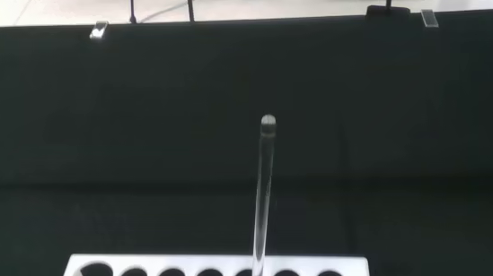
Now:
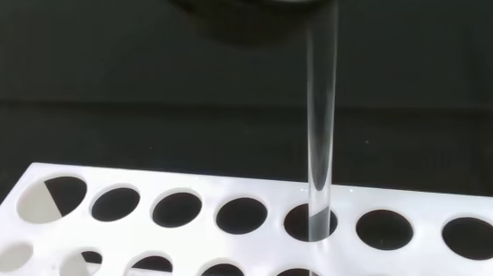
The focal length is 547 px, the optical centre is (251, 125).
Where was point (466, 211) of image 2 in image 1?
[328, 267]
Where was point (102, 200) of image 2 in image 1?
out of view
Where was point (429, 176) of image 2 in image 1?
[316, 226]
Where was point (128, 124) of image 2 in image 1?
[105, 199]
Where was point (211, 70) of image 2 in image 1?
[161, 149]
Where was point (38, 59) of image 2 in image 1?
[19, 145]
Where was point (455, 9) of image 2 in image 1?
[331, 91]
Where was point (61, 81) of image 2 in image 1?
[44, 164]
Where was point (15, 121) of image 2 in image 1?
[15, 202]
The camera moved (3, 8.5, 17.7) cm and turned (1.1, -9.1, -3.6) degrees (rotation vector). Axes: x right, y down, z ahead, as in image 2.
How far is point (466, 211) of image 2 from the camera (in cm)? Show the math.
Match in image 1: (328, 267)
Lens distortion: small
With the camera's turn undone = (328, 267) rotated by (-1.1, 9.1, 3.6) degrees = (410, 291)
Disparity in y = 291 − 211 = 80 px
Pixels from centre = 291 − 125 = 166 px
Depth = (focal length × move down − pixels from centre × move ahead) / disparity = (547 × 8.5 − 166 × 17.7) / 80 = (4649.5 − 2938.2) / 80 = 1711.3 / 80 = 21.4 cm
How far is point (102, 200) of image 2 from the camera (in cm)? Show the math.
Match in image 1: out of view, so can't triangulate
Estimated depth ≈ 24.9 cm
